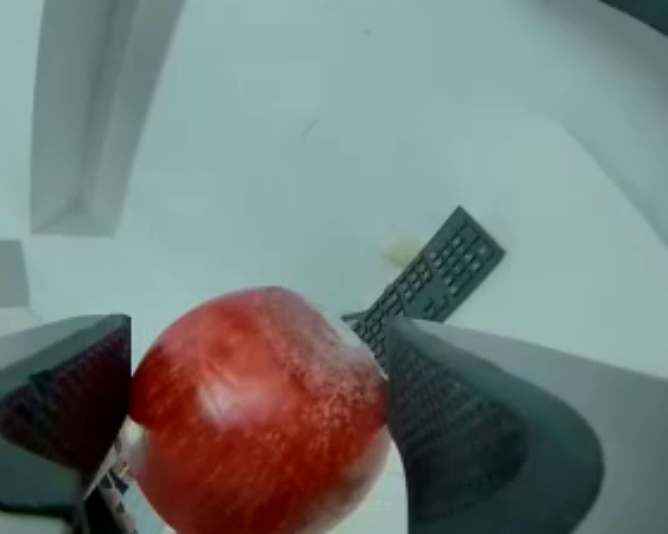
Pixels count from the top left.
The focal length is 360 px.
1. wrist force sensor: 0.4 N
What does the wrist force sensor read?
0.4 N
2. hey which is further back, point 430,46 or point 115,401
point 430,46
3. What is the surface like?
It is a plain, pale surface with a few small marks on it.
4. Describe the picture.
A gripper's two dark textured fingers hold a shiny red apple above a pale surface, with a dark keyboard-like object lying beyond it.
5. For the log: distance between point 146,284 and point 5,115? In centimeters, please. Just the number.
53.3
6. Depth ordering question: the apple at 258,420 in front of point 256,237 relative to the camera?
Yes.
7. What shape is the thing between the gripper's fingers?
Round
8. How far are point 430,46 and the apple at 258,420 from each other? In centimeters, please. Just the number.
48.9
